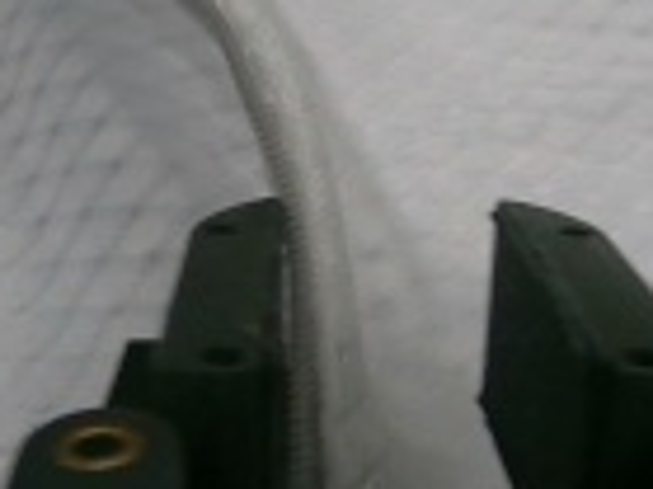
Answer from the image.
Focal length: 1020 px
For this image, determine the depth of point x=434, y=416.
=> ~105 millimeters
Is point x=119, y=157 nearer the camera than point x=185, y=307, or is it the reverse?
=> point x=185, y=307
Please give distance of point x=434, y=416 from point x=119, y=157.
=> ~46 millimeters
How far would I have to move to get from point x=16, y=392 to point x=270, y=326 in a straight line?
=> ~34 millimeters
